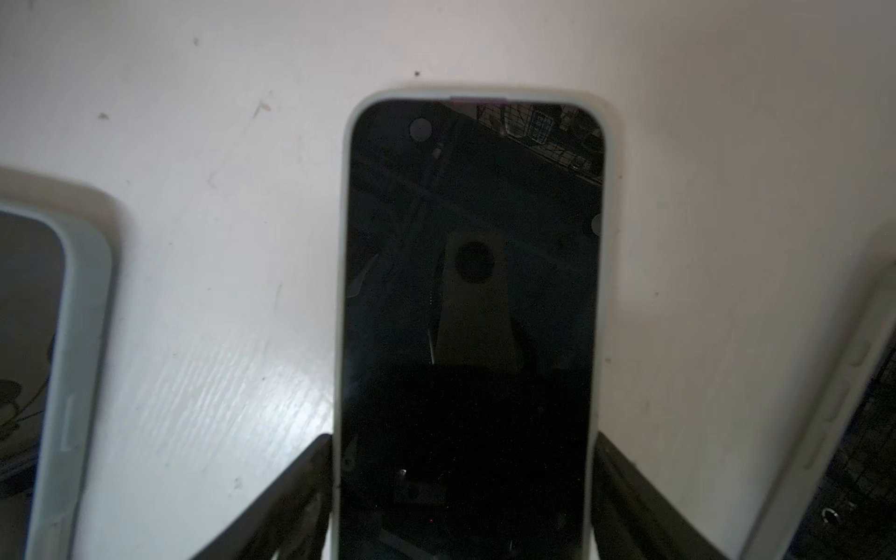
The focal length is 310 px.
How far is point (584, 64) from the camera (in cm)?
9.5
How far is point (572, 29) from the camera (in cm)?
9.5
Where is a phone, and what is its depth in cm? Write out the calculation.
Position in the image: (474, 193)
Edge pixels: (339, 323), (595, 334)
Apparent span = sqrt((595 - 339)**2 + (334 - 323)**2) = 256 px
Physical span ~ 7.3 cm
Distance = focal length * physical span / apparent span = 310 * 7.3 / 256 = 8.8 cm
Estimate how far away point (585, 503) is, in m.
0.088
